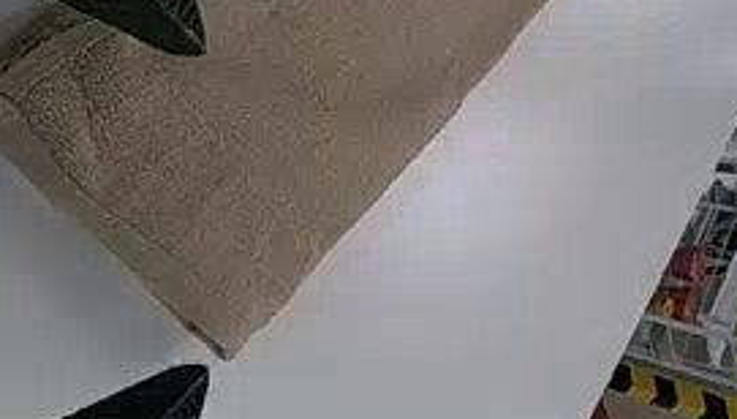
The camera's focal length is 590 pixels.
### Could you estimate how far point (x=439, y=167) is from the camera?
394 millimeters

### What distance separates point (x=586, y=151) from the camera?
523 millimeters

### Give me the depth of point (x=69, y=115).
234 millimeters

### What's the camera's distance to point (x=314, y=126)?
305 millimeters

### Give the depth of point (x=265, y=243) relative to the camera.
285 millimeters

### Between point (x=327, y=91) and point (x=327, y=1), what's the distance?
46 millimeters

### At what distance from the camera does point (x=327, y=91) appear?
313 millimeters

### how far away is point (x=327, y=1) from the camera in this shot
311 millimeters

